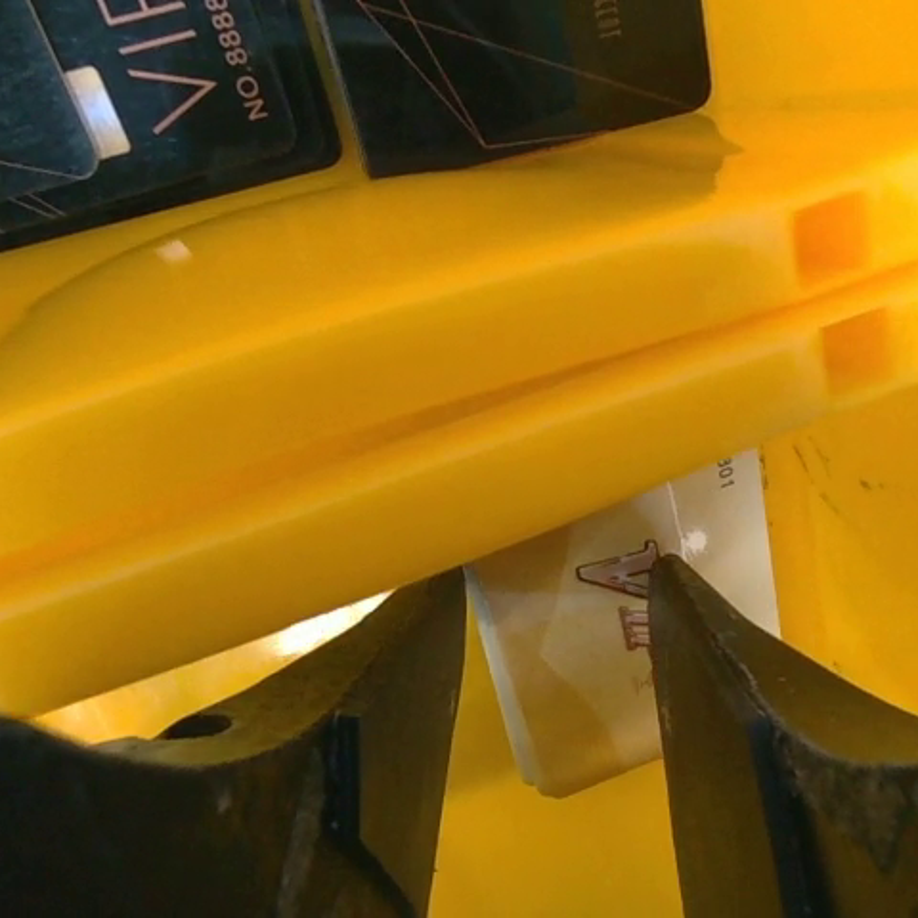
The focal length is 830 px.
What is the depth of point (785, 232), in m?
0.073
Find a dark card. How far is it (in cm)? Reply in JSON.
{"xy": [486, 81], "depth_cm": 11.9}
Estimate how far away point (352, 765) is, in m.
0.070
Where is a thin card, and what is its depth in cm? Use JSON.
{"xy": [171, 62], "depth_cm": 11.1}
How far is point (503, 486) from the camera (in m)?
0.069
